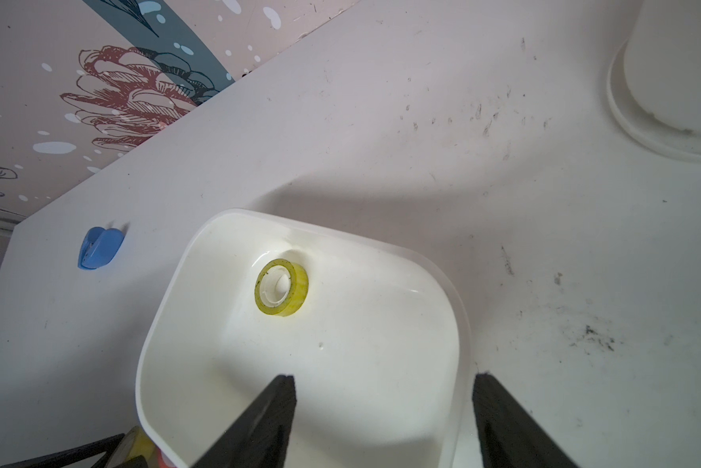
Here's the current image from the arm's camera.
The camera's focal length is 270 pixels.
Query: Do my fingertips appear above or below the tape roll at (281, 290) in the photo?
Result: below
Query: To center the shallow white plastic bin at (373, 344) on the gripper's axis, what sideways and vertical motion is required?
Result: left: 0.7cm and down: 8.2cm
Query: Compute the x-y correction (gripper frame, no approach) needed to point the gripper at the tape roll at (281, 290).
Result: left: 10.0cm and down: 7.4cm
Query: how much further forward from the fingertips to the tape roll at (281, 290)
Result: 14.8cm
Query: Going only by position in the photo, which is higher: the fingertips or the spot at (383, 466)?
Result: the fingertips
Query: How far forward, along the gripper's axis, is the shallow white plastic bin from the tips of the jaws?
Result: 9.3cm
